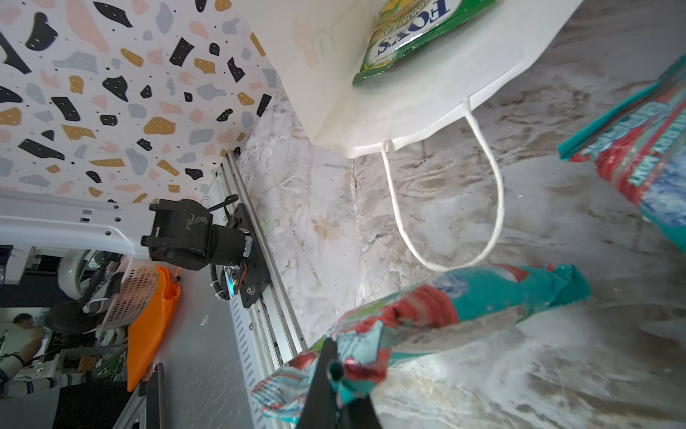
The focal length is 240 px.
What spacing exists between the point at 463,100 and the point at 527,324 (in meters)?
0.15

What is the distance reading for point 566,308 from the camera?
157 millimetres

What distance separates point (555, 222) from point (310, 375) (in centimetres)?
19.2

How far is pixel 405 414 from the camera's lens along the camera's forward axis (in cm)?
20.4

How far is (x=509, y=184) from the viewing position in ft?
0.65

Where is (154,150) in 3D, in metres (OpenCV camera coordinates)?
(-0.435, -0.139, 0.568)

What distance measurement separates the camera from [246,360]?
0.36 metres

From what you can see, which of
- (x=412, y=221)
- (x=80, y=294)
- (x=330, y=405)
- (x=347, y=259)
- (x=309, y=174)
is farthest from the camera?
(x=80, y=294)

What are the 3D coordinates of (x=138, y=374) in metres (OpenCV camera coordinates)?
(-0.506, 0.385, 0.608)

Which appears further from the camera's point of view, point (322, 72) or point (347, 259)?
point (347, 259)

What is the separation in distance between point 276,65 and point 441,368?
25.1 cm

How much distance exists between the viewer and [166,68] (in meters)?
0.50

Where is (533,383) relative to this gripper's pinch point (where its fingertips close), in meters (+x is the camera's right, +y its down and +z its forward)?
(0.131, 0.056, 0.065)

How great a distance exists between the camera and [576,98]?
183mm

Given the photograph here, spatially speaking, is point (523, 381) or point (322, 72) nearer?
point (523, 381)

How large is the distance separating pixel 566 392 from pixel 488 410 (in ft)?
0.16

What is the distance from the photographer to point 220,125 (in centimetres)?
60.3

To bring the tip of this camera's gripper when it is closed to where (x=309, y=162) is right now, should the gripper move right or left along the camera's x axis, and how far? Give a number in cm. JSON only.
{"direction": "left", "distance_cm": 4.5}

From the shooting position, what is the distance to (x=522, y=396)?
161mm

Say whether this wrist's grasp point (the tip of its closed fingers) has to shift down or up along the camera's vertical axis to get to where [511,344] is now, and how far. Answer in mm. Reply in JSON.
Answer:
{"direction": "down", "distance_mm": 37}

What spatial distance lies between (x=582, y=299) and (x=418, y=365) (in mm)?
124

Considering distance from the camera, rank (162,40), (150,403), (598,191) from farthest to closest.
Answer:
(150,403) > (162,40) > (598,191)

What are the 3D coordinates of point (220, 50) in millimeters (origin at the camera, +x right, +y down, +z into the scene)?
(-254, -331, 521)

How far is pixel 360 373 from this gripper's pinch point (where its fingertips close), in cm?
2.5

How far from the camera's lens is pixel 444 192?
0.23 m

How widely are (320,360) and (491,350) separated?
163mm

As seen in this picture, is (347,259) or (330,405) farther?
(347,259)
